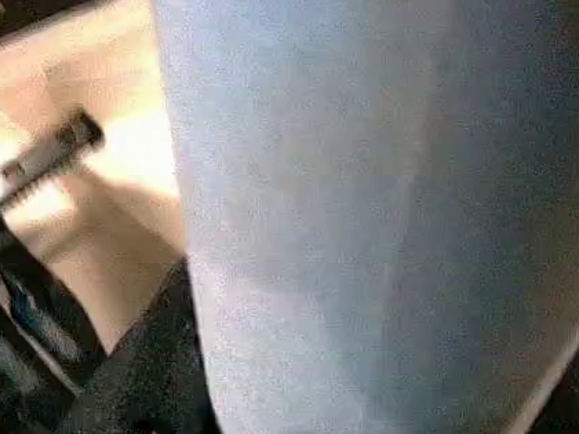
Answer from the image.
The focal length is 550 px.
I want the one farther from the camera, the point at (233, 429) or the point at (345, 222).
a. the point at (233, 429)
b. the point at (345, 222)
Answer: a
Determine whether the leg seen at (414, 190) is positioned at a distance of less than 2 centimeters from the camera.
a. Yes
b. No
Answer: b
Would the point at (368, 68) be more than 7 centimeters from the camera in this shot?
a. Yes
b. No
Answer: b
